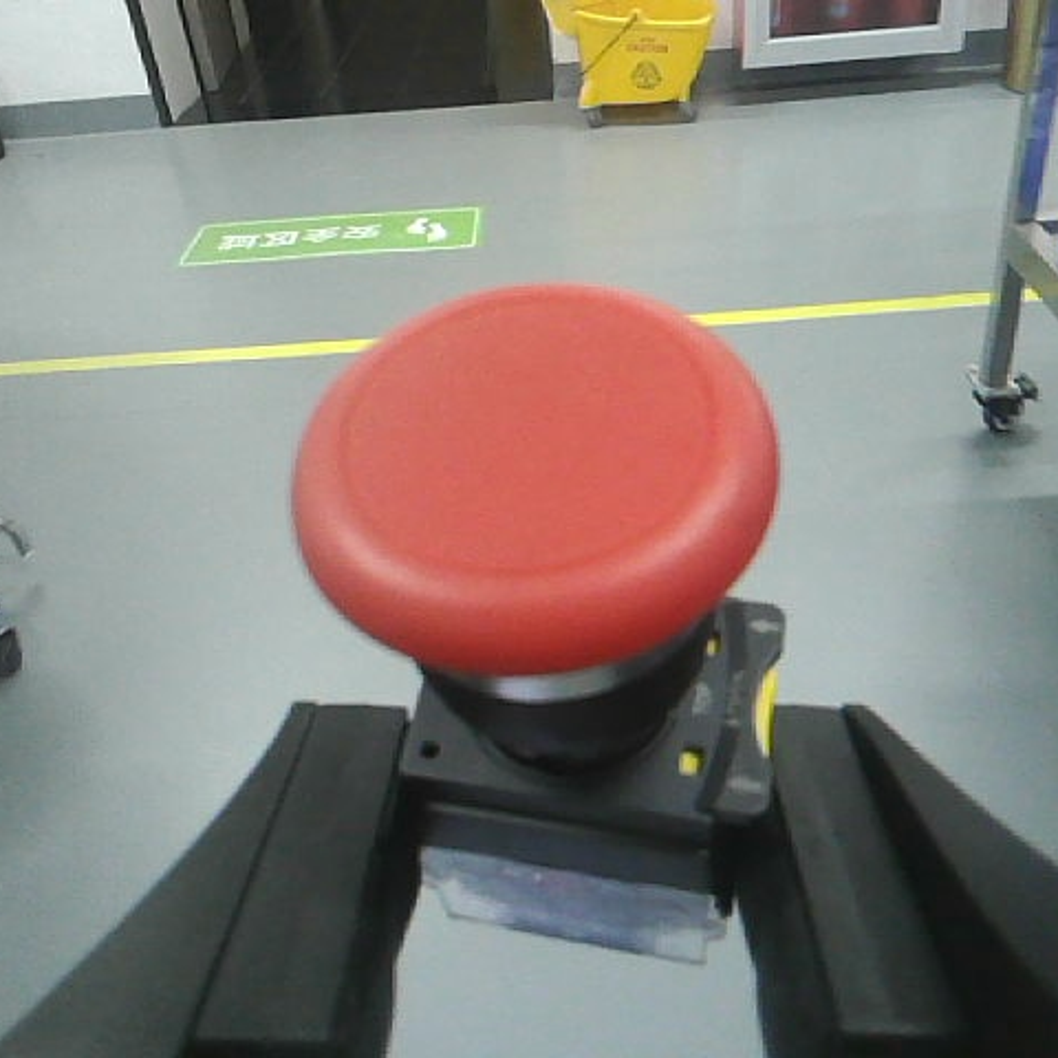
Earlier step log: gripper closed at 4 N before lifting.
Tell me the width of the red button at (x=538, y=477) in the real world. Report lengths in mm. Just the number.
40
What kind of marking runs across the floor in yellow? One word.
Line
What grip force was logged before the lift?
The logged grip force was 4 N.
Depth estimate for the red button at (x=538, y=477), please. Report lengths in mm. Just the number.
88
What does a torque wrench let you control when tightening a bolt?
The tightening torque
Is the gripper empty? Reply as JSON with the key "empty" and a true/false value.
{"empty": false}
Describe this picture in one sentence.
A black gripper holds a large red mushroom-style push button on a black base above a grey floor, with floor markings and a yellow mop bucket in the background.
